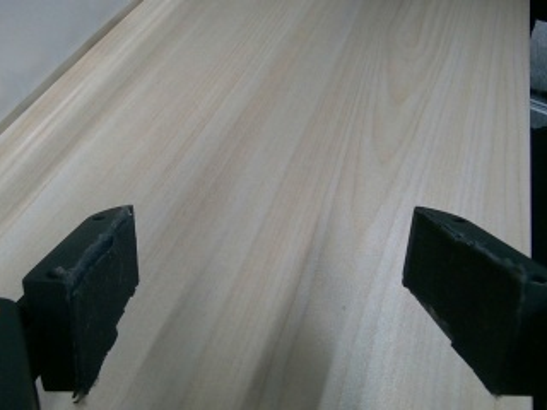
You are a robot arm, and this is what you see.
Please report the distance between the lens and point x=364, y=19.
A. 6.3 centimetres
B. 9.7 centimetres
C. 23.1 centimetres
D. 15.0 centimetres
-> C
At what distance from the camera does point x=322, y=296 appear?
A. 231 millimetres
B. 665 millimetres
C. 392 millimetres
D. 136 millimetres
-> D
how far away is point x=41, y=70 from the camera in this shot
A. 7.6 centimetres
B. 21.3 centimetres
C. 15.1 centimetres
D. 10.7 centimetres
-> C
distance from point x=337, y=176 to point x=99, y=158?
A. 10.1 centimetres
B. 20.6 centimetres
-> A
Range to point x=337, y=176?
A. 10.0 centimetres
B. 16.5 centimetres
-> B
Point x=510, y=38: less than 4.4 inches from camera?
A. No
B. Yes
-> A
